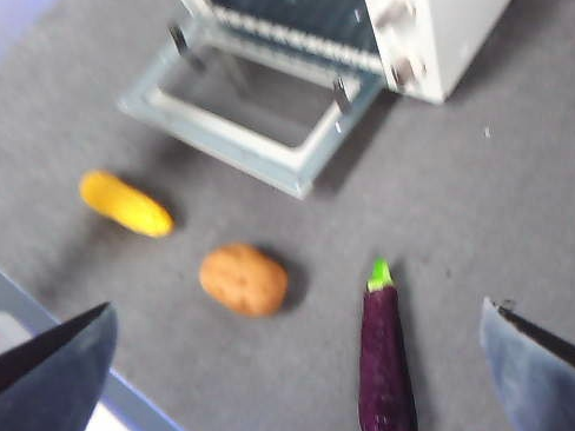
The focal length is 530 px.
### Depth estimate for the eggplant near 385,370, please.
17.2 in from the camera.

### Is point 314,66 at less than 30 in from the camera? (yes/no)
Yes

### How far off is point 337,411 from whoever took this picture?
Somewhere near 18.5 in.

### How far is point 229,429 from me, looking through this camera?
Estimated at 19.5 in.

